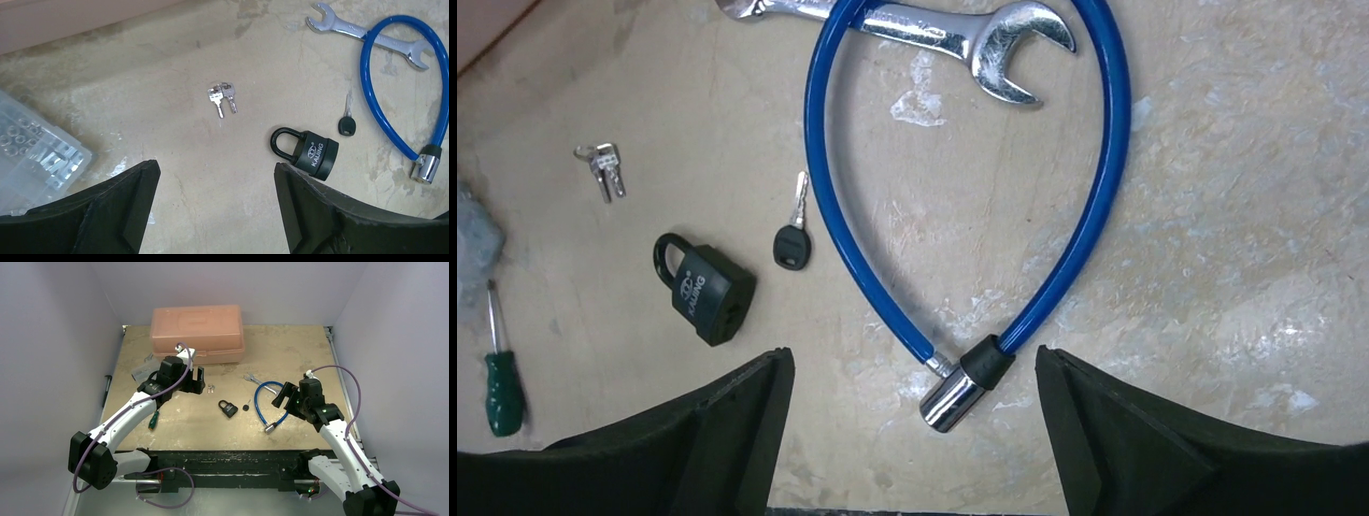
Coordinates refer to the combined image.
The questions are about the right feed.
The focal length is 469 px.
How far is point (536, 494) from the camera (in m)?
0.049
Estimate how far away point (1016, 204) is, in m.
0.246
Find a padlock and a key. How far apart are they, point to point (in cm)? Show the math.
Padlock: pixel (705, 288), depth ~ 31.0 cm
Key: pixel (795, 245), depth ~ 30.1 cm
Gap in the image plane ~ 6.8 cm
Depth gap = 31.0 - 30.1 = 0.9 cm
Total distance = sqrt(gap in the image plane**2 + depth gap**2) = sqrt(6.8**2 + 0.9**2) = 6.9 cm
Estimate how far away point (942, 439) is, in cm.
29.0
